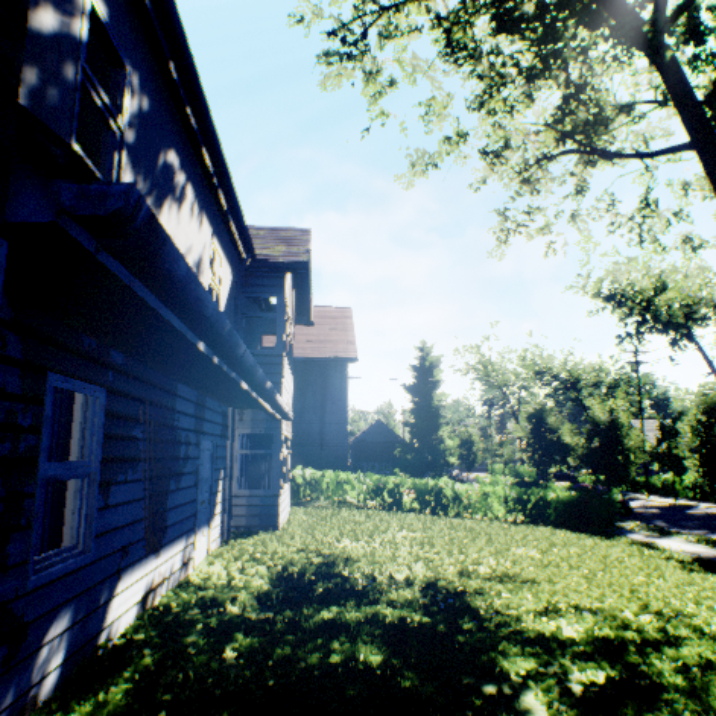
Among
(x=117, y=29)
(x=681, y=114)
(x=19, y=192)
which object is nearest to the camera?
(x=19, y=192)

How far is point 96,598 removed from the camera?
179 inches

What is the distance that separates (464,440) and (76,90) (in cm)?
4900

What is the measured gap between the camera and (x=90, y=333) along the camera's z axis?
4.37 meters

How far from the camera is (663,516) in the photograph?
27070 mm

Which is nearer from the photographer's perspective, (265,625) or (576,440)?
(265,625)

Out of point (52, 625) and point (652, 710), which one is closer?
point (52, 625)

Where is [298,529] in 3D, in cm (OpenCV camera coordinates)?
(-148, 433, 1195)

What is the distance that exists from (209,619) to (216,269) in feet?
22.6

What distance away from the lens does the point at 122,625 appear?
202 inches

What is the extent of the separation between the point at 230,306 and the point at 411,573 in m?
6.94

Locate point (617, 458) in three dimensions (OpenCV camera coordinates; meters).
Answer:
(13.28, 5.22, 24.51)

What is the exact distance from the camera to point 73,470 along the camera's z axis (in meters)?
4.14

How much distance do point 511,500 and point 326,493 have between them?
8.19 m

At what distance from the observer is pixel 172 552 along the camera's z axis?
6913 millimetres

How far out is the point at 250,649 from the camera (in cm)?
449

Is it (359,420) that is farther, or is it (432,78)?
(359,420)

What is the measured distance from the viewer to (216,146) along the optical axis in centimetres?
791

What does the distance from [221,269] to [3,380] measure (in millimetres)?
7232

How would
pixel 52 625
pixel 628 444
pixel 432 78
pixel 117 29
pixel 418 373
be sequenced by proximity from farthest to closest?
pixel 418 373, pixel 628 444, pixel 432 78, pixel 117 29, pixel 52 625

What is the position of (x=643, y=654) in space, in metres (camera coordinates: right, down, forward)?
(3.29, 3.43, 5.40)

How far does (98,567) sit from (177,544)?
2678mm

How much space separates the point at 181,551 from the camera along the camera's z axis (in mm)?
7371
